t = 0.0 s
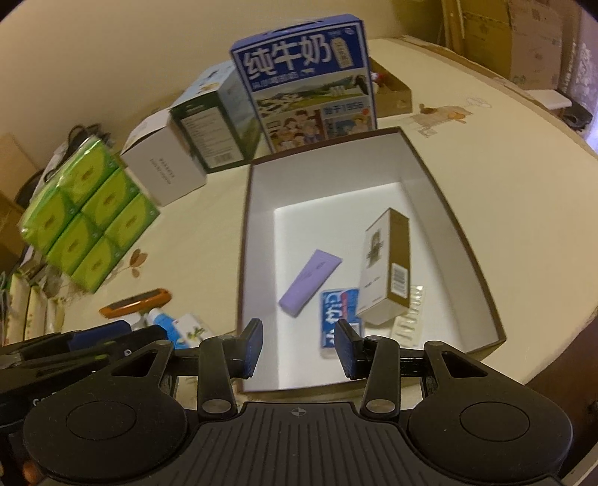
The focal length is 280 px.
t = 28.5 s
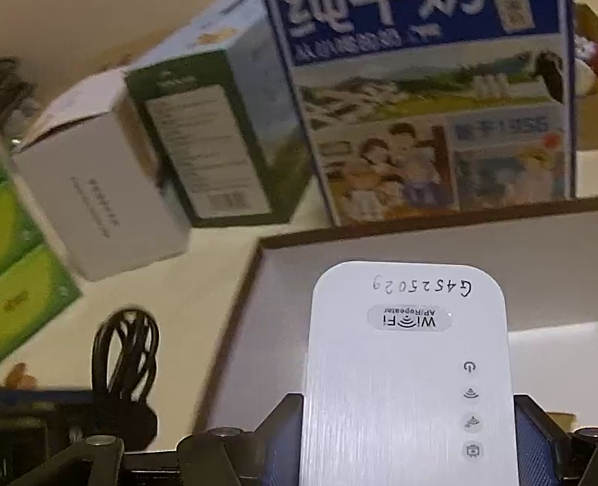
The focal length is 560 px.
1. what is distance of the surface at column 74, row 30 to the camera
approximately 116.3 centimeters
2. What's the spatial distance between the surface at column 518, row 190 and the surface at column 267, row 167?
approximately 24.5 centimeters
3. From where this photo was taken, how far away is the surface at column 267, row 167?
approximately 56.6 centimeters
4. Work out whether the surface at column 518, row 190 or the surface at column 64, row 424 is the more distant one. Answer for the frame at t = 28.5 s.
the surface at column 518, row 190
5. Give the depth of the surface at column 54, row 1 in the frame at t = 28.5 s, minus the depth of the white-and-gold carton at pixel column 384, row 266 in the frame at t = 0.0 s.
80.7 centimeters
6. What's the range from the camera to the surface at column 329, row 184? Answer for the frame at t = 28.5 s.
approximately 49.9 centimeters
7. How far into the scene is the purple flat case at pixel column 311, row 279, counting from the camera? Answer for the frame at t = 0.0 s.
approximately 39.6 centimeters
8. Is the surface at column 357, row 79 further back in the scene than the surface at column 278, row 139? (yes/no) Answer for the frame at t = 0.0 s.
no
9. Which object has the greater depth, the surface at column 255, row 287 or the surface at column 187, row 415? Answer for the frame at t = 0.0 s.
the surface at column 255, row 287
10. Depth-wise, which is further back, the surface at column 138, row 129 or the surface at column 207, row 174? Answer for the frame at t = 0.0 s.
the surface at column 207, row 174
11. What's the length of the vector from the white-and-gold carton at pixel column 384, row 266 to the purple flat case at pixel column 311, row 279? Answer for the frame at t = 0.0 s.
approximately 11.9 centimeters
